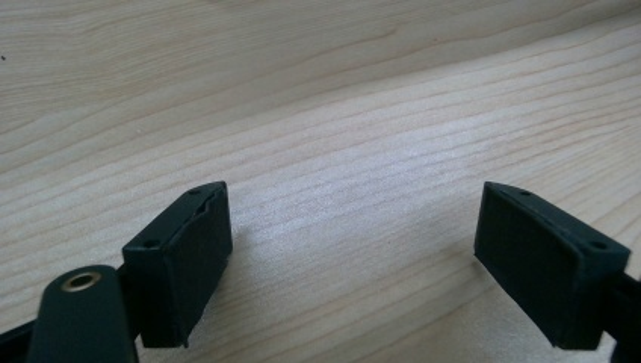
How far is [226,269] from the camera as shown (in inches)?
3.91

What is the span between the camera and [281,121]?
128 millimetres

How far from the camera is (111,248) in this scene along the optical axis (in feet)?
0.333

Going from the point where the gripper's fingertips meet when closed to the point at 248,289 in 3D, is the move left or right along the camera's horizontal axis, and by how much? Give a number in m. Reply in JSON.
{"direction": "left", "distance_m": 0.032}

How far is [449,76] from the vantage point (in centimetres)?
14.2

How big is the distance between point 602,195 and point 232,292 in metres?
0.131

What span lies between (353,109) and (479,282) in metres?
0.076

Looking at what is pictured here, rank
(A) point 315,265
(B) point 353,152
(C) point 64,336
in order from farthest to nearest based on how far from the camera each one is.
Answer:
(B) point 353,152, (A) point 315,265, (C) point 64,336

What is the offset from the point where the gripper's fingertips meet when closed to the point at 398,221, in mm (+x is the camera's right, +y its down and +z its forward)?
(16, 7, -4)

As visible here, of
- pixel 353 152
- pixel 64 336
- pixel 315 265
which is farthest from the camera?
pixel 353 152

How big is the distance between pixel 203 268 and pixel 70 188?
0.074 m

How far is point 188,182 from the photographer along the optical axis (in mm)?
114

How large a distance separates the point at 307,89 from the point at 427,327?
97mm

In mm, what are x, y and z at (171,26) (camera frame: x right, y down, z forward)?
(-70, -73, 154)

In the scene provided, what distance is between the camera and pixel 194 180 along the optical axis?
11.4 cm

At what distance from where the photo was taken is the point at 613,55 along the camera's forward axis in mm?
152

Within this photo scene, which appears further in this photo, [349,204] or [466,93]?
[466,93]

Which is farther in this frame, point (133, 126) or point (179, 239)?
point (133, 126)

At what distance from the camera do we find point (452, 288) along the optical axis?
0.098m

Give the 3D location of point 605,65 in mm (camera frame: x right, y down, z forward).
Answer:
(131, -53, 149)

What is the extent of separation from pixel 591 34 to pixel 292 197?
169 mm

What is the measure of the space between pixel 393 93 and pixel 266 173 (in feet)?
0.209

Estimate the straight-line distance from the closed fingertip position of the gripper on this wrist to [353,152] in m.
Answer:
0.020

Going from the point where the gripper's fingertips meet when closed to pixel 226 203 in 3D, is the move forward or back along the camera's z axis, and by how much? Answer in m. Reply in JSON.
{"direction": "back", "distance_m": 0.028}

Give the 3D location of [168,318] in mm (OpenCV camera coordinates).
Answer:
(-28, 26, 61)

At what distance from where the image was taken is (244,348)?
0.089 meters
